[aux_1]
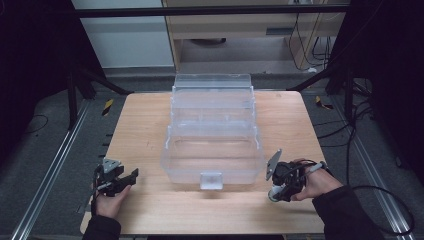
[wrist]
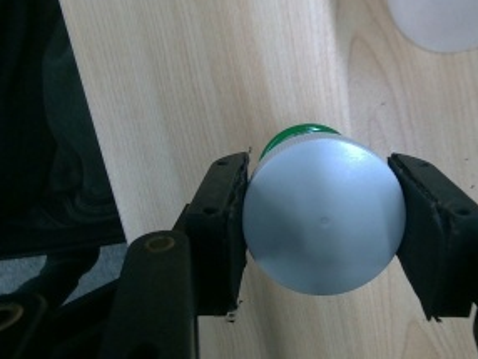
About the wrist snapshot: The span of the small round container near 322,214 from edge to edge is 3.9 centimetres.
